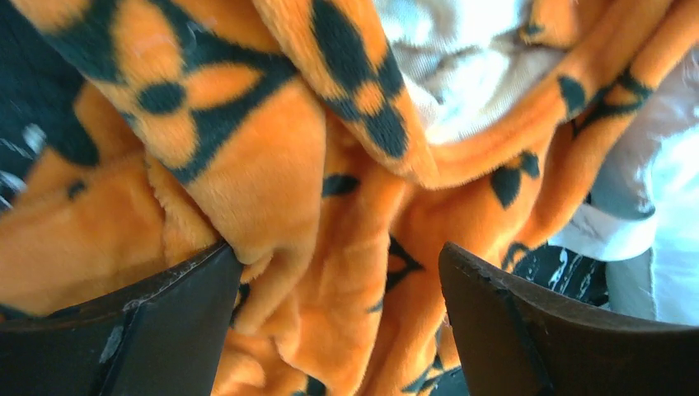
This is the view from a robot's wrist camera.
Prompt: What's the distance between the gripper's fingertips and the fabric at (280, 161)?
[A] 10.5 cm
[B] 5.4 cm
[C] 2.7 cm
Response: [B] 5.4 cm

